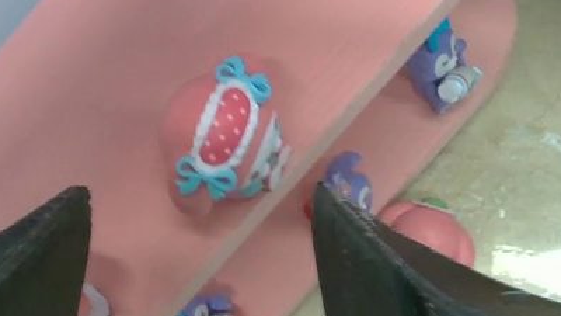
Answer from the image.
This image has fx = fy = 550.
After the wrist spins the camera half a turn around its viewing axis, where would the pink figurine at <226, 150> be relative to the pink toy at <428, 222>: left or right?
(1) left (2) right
2
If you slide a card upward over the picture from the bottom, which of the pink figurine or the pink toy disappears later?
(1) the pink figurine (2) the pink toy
1
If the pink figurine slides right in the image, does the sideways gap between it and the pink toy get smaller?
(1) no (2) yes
2
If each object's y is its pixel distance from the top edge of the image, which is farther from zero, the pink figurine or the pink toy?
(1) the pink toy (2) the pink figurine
1
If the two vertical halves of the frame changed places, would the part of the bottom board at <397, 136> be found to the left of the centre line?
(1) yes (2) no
1
